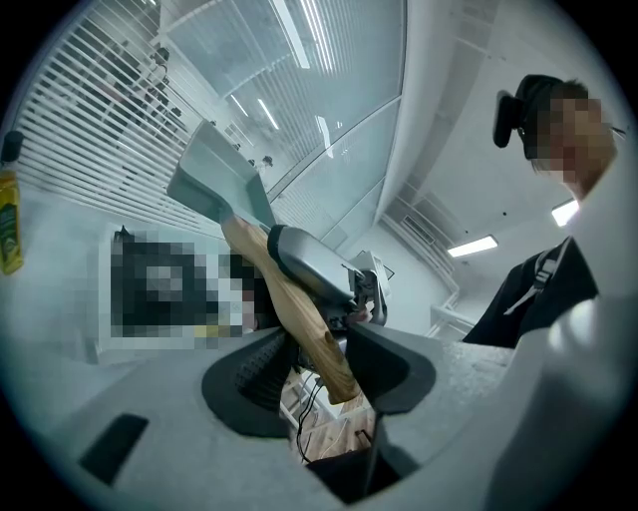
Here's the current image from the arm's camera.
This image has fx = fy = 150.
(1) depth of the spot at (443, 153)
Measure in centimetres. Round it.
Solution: 153 cm.
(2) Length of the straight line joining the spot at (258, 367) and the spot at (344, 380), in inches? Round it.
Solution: 2 in.
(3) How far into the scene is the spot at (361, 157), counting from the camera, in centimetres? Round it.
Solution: 106 cm.
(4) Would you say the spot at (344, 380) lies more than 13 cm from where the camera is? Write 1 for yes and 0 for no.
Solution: 0
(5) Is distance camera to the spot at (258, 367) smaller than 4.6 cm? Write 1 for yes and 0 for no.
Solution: 0
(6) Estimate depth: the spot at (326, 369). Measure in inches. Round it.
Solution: 3 in.
